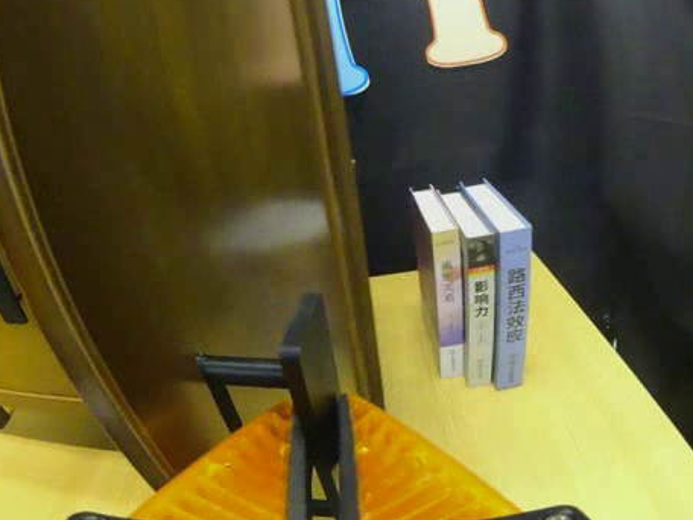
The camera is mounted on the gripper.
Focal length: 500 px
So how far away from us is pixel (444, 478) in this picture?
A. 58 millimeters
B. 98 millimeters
B
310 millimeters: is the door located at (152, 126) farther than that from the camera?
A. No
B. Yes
A
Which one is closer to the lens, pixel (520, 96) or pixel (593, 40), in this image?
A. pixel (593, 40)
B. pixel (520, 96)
A
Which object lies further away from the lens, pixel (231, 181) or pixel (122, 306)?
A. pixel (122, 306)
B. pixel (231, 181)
B
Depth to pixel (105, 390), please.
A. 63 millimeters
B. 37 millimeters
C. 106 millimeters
C
